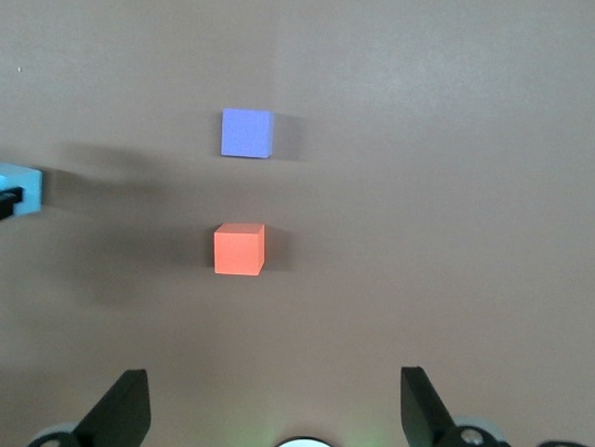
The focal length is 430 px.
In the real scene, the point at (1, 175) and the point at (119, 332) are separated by thirty centimetres, point to point.
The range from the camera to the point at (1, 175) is fifty-six centimetres.
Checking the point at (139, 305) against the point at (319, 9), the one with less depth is the point at (319, 9).
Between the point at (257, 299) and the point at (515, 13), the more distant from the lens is the point at (257, 299).
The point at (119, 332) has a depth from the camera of seventy-one centimetres.
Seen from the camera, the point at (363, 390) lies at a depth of seventy-one centimetres.
